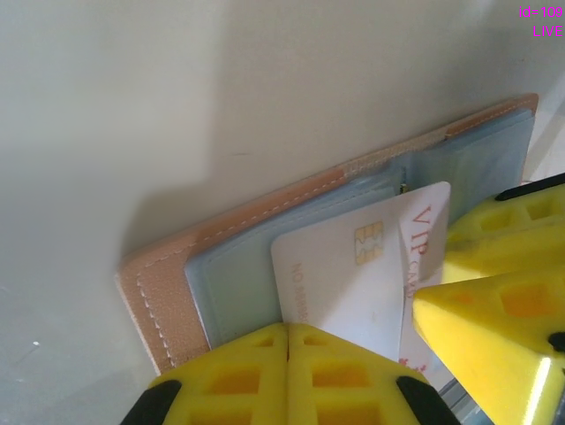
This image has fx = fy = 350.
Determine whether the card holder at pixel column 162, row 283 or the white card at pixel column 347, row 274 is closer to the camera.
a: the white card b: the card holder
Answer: b: the card holder
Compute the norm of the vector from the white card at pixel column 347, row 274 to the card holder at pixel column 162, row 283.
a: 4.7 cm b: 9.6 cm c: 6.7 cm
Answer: a: 4.7 cm
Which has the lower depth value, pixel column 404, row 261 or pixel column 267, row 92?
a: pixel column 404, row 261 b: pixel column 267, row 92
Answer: b: pixel column 267, row 92
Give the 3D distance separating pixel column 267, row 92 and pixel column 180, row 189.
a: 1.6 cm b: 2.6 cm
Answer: b: 2.6 cm
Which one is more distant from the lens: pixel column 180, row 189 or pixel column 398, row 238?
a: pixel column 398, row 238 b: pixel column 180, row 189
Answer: a: pixel column 398, row 238
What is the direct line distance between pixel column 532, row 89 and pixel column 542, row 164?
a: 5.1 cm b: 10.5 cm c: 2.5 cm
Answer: a: 5.1 cm
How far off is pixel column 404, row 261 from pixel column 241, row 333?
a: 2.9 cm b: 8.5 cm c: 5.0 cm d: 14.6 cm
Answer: c: 5.0 cm
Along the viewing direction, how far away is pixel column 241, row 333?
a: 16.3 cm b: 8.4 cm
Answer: b: 8.4 cm
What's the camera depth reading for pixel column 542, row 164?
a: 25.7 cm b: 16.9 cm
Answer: b: 16.9 cm
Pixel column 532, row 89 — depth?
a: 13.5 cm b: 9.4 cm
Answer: a: 13.5 cm
